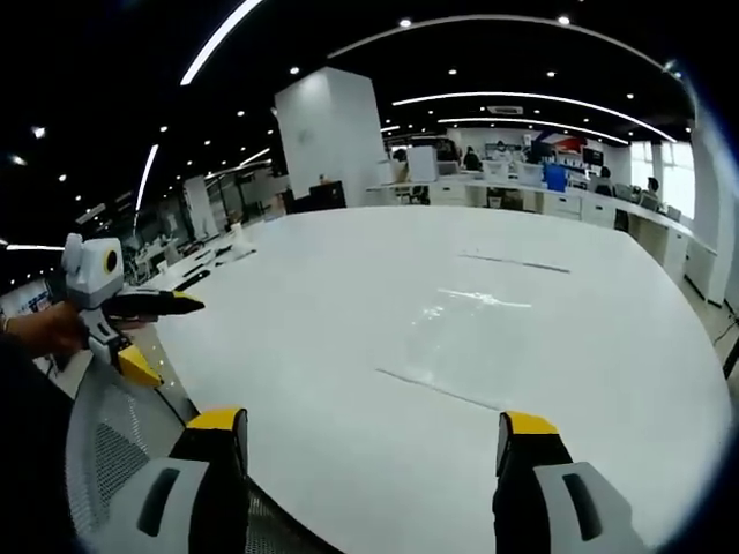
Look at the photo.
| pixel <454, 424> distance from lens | 0.21 meters |
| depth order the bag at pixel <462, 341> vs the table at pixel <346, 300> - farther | the table |
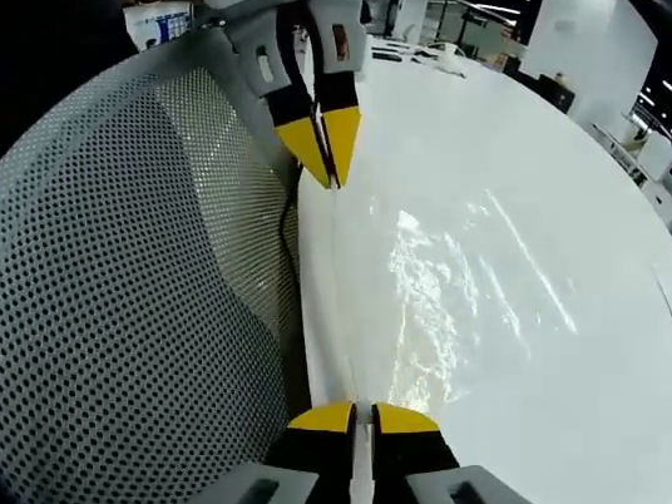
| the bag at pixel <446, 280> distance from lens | 0.17 meters |
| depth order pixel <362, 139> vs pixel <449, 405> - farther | pixel <362, 139> |
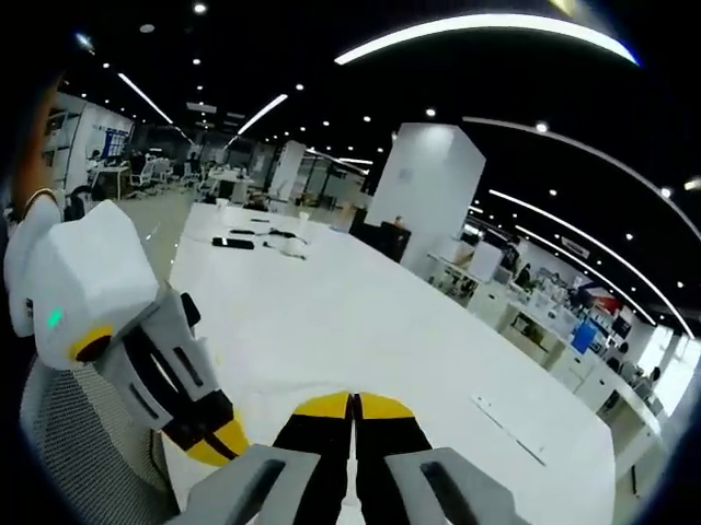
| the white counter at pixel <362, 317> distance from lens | 0.64 meters |
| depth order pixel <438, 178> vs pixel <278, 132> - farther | pixel <278, 132> |
